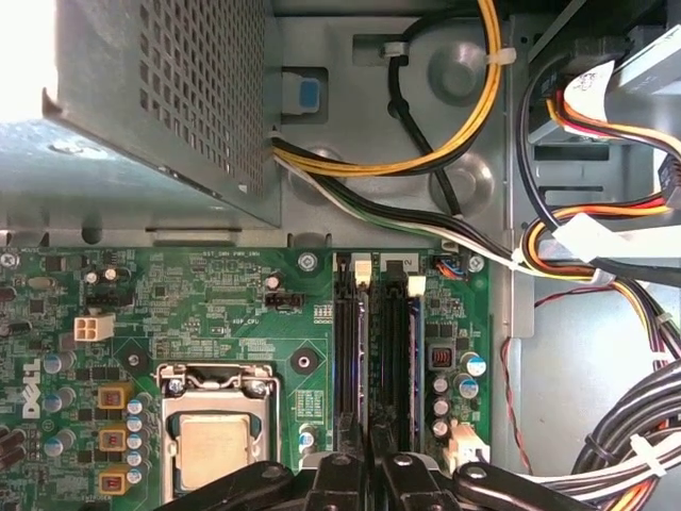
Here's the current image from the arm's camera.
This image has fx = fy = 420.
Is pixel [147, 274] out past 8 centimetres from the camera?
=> Yes.
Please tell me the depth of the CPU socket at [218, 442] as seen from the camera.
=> Around 17.7 centimetres.
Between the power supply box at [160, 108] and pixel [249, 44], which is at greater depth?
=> Pixel [249, 44].
